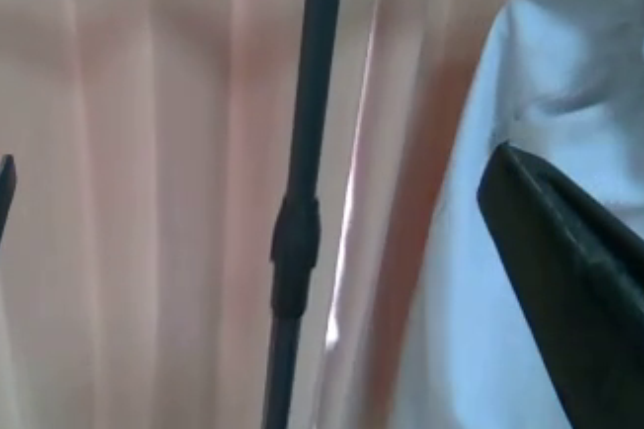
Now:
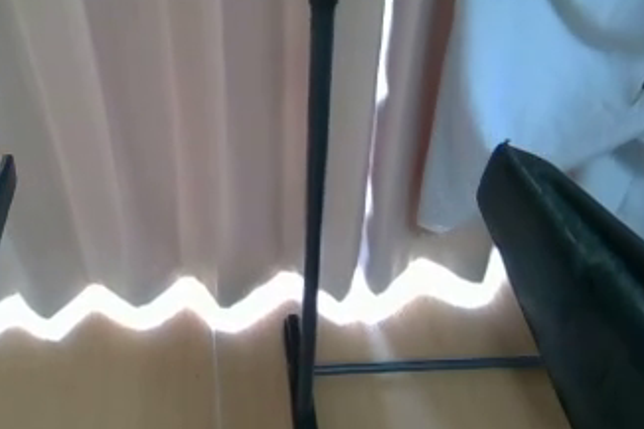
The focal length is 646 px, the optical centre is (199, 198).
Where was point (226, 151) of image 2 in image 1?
[156, 387]
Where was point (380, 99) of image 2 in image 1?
[329, 342]
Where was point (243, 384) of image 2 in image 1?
out of view
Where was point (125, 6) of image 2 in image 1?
[50, 237]
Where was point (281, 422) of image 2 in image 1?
out of view
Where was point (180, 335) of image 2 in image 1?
out of view
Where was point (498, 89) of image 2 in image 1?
[474, 373]
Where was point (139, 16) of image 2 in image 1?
[65, 246]
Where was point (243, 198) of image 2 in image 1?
out of view
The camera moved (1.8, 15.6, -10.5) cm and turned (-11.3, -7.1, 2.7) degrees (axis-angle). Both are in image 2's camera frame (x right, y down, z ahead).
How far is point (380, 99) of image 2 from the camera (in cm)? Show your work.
Same point in image 1: (329, 342)
Lens distortion: small
Corrected for the turn = (329, 342) rotated by (11.3, 7.1, -2.7) degrees = (415, 207)
Disparity in y = 207 - 99 = 108 px
Pixels from centre = 207 - 198 = 9 px
Depth = (focal length * move down - pixels from centre * move ahead) / disparity = (646 * 15.6 - 9 * (-10.5)) / 108 = (10077.6 - (-94.5)) / 108 = 10172.1 / 108 = 94.2 cm
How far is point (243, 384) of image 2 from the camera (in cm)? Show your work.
Same point in image 1: out of view, so can't triangulate
Depth ≈ 114.1 cm
